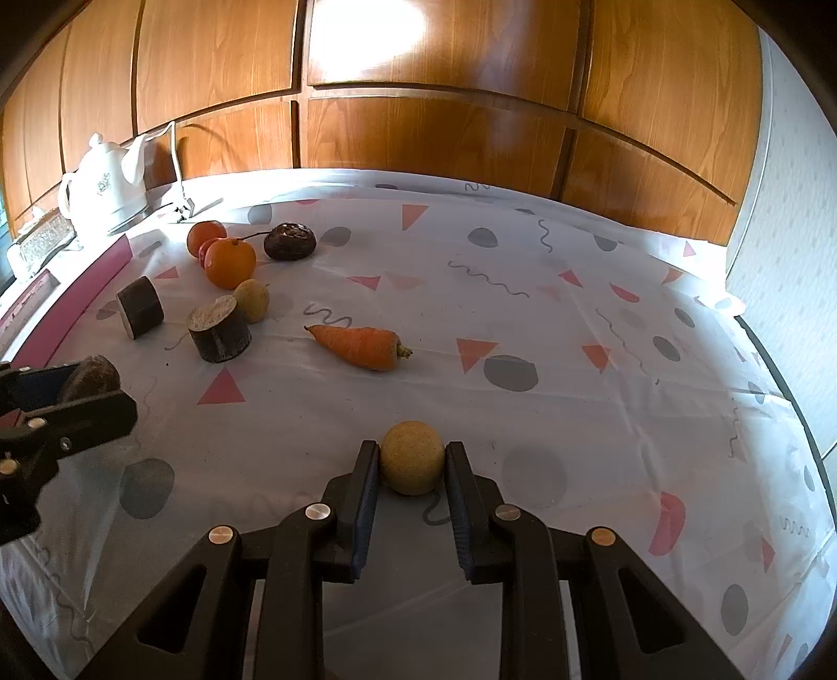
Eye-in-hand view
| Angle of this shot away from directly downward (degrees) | 51 degrees |
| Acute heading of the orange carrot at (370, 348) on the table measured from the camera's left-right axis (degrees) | 21 degrees |
